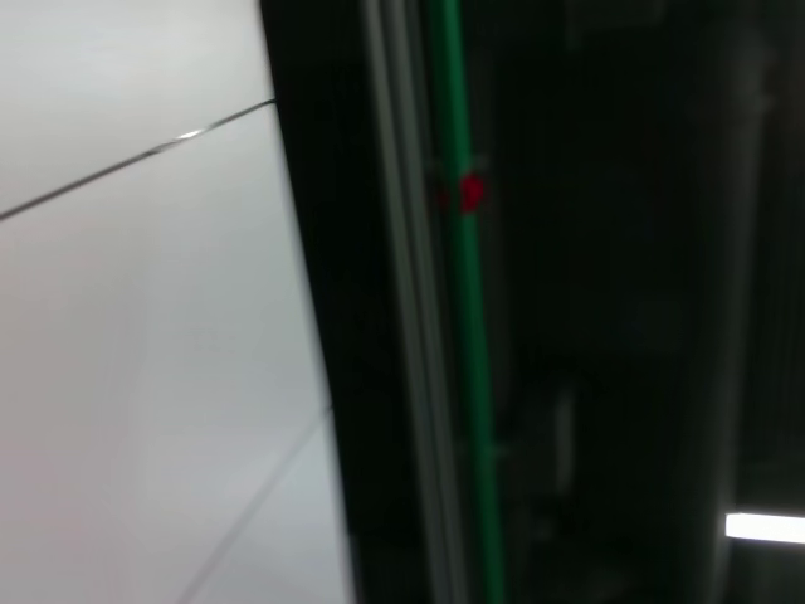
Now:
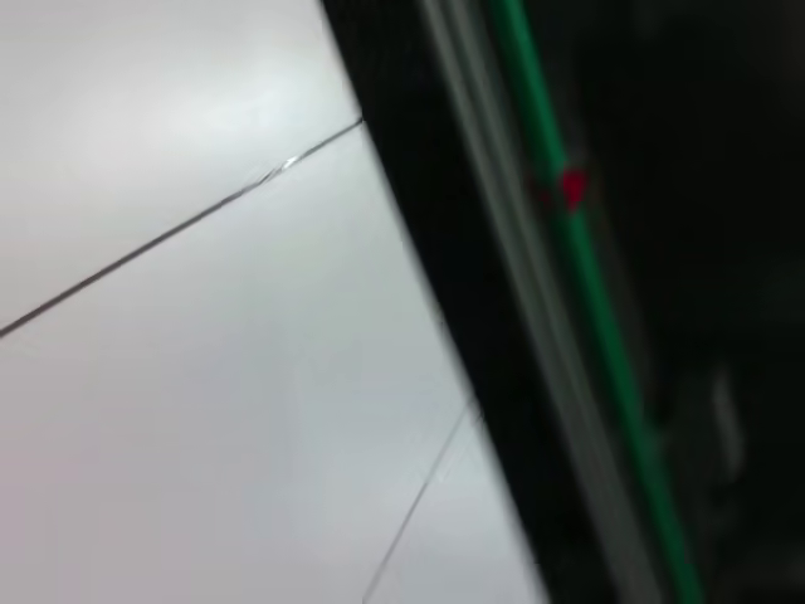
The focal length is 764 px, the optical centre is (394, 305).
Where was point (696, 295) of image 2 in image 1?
[562, 317]
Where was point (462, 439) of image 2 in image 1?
[317, 438]
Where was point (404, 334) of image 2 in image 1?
[278, 327]
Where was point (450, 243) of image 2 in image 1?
[343, 223]
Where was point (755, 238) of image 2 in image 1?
[624, 275]
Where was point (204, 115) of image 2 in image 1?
[104, 69]
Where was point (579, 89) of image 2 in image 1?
[494, 99]
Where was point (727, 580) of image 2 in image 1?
[539, 583]
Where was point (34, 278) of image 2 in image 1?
out of view
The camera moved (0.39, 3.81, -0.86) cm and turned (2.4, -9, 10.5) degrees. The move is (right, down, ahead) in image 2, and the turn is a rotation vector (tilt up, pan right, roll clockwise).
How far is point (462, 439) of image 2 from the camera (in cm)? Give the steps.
In image 1: (317, 438)
Lens distortion: small
With the camera's turn undone = (317, 438) rotated by (-2.4, 9, -10.5) degrees = (465, 472)
Disparity in y = 472 - 439 = 33 px
Pixels from centre = 472 - 305 = 167 px
Depth = (focal length · move down - pixels from centre · move ahead) / disparity = (764 · 3.81 - 167 · (-0.86)) / 33 = (2910.84 - (-143.62)) / 33 = 3054.46 / 33 = 92.6 cm
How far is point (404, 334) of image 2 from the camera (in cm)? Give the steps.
In image 1: (278, 327)
Lens distortion: small
With the camera's turn undone = (278, 327) rotated by (-2.4, 9, -10.5) degrees = (407, 368)
Disparity in y = 368 - 334 = 34 px
Pixels from centre = 368 - 305 = 63 px
Depth = (focal length · move down - pixels from centre · move ahead) / disparity = (764 · 3.81 - 63 · (-0.86)) / 34 = (2910.84 - (-54.18)) / 34 = 2965.02 / 34 = 87.2 cm
